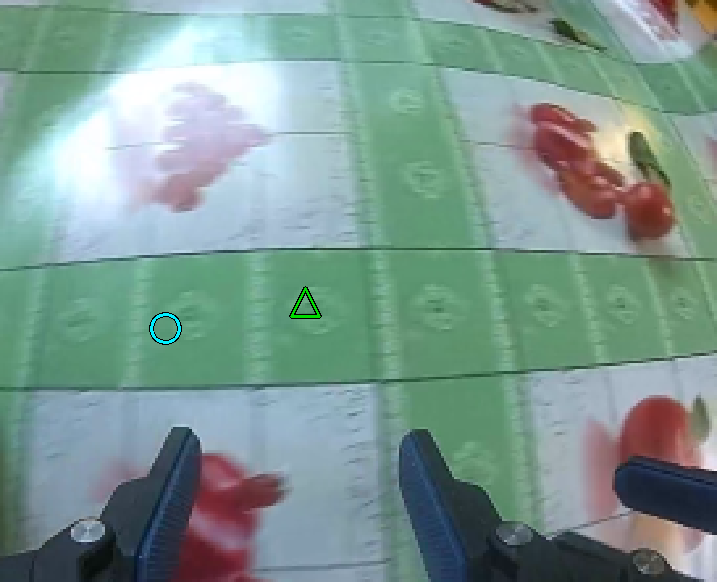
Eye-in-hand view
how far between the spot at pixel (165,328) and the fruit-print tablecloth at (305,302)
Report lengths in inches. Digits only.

2.3

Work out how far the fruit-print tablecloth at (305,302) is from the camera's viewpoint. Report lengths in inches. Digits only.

7.6

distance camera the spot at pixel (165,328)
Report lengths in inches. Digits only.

7.1

